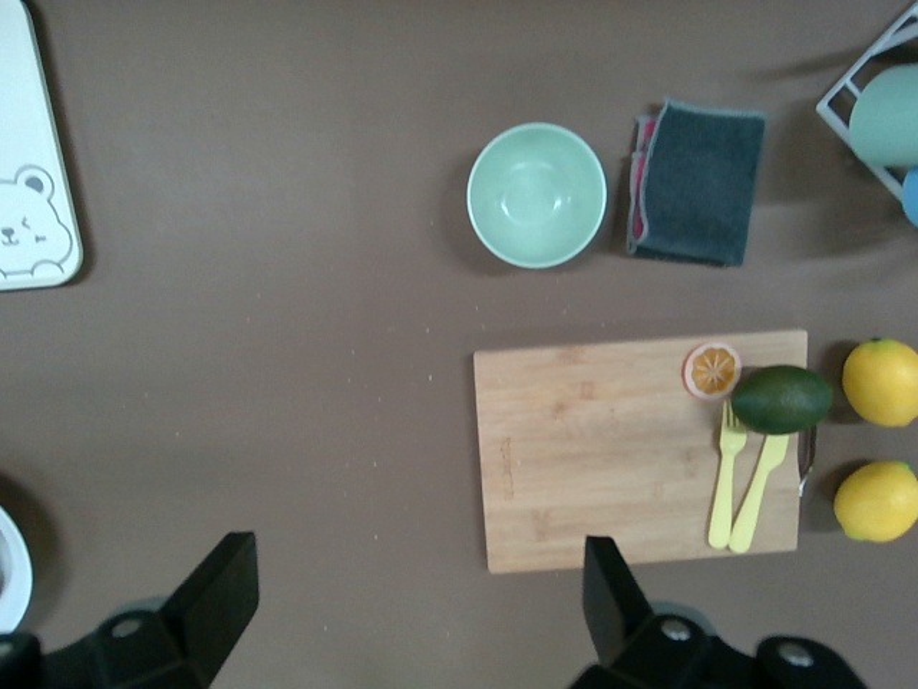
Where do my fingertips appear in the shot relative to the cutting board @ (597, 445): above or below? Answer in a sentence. In the shot, the fingertips are below the cutting board @ (597, 445).
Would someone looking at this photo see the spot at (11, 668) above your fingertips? No.
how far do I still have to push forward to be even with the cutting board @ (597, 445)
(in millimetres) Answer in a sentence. Looking down the gripper's axis, the fingertips are behind the cutting board @ (597, 445) by 386 millimetres.
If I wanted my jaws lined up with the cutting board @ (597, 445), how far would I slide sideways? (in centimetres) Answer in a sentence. In the left-right direction, the cutting board @ (597, 445) is displaced from the claw by 15.0 centimetres right.
